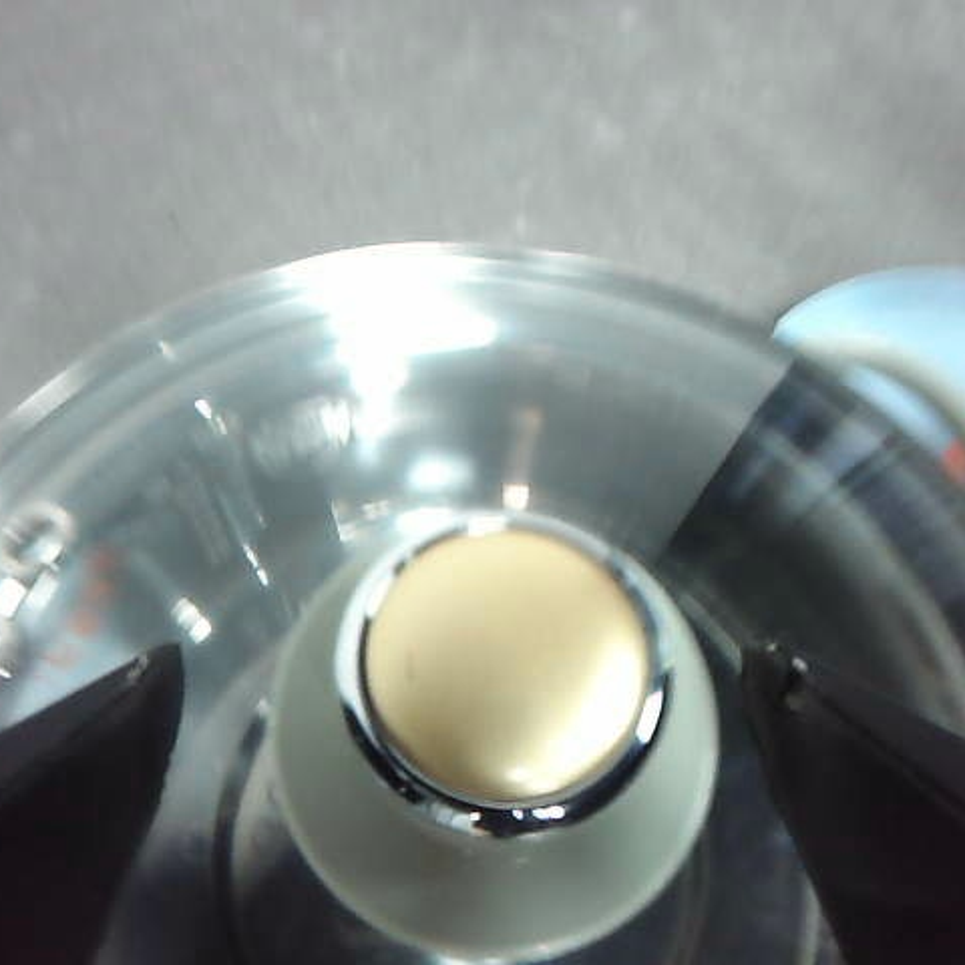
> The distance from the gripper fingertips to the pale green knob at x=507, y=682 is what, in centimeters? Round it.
1 centimeter
